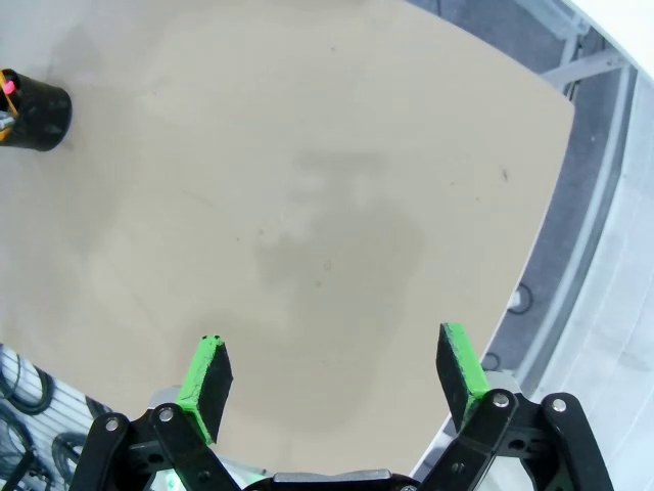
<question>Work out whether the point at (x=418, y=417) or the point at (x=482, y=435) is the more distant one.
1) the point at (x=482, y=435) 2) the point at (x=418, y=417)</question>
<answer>2</answer>
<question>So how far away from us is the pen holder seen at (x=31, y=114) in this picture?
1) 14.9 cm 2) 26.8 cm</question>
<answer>2</answer>
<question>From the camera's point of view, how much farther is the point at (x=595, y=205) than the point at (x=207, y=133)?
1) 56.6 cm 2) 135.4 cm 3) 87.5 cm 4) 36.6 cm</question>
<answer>3</answer>
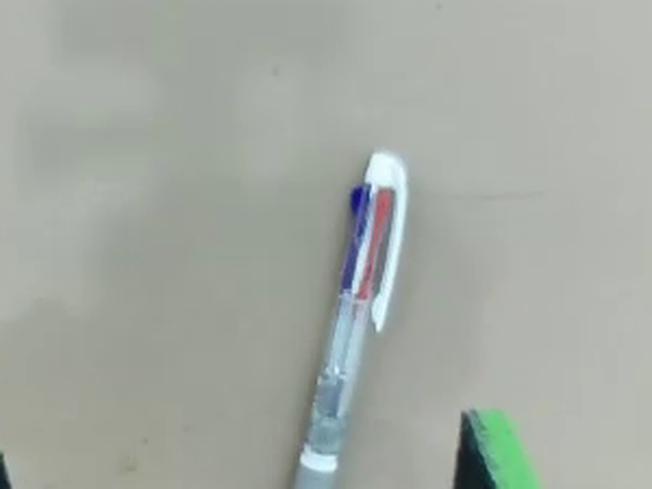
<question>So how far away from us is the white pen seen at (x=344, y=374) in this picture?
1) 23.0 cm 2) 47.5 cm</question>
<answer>1</answer>
